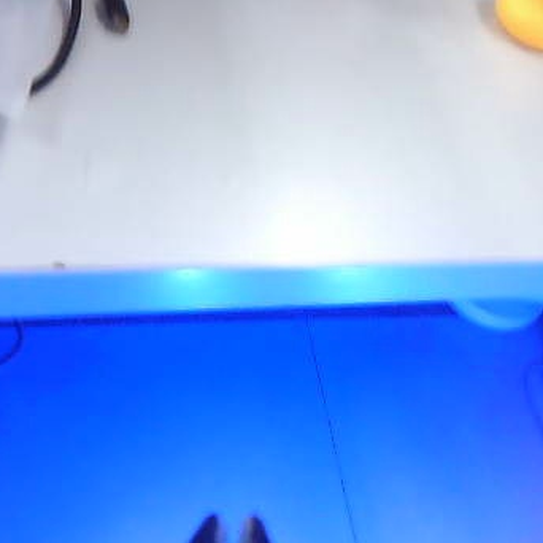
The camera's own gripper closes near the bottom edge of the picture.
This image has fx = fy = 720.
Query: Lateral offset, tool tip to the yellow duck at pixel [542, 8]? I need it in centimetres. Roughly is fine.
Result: 13 centimetres right
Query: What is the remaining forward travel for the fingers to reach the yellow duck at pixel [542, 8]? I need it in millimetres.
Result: Around 325 millimetres
